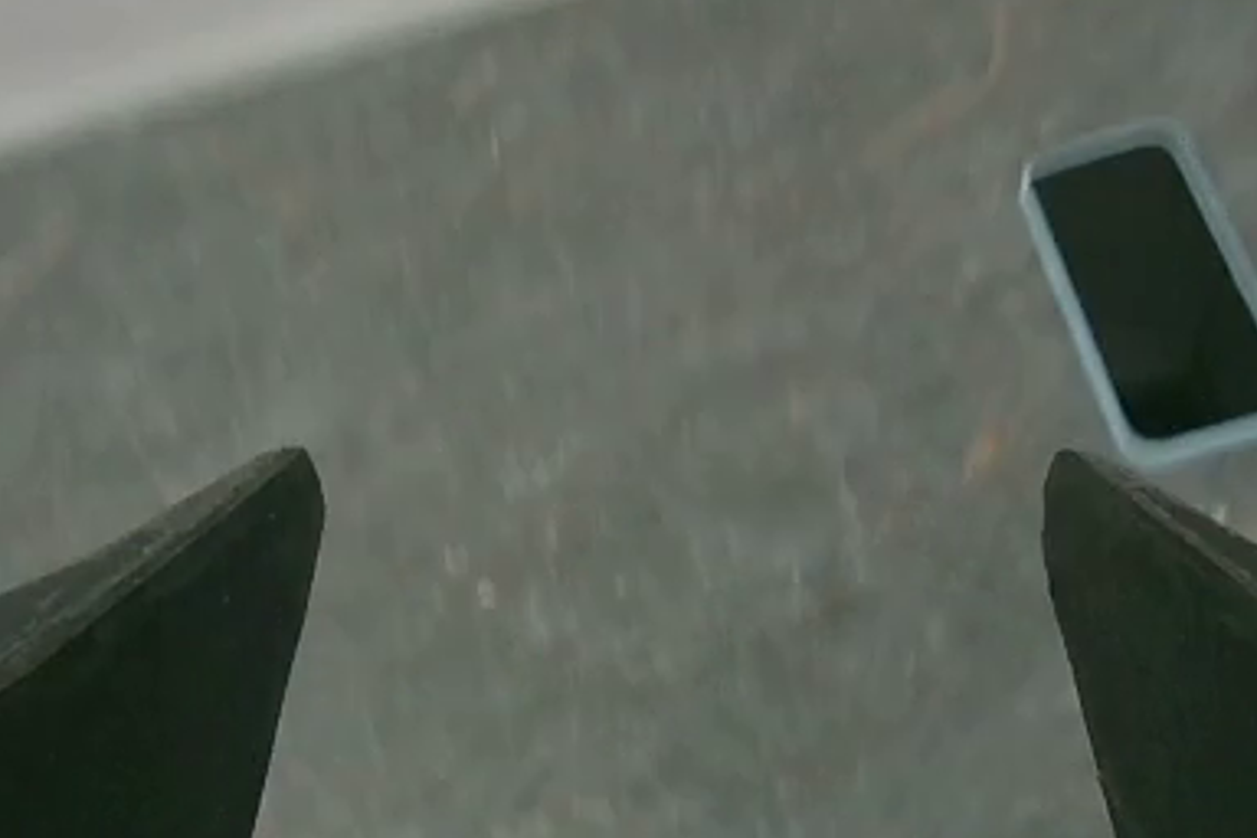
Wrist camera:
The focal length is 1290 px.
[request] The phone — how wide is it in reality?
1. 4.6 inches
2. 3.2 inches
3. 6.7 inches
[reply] 2
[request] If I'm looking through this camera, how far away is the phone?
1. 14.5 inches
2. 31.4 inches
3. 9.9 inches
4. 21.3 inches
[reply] 4
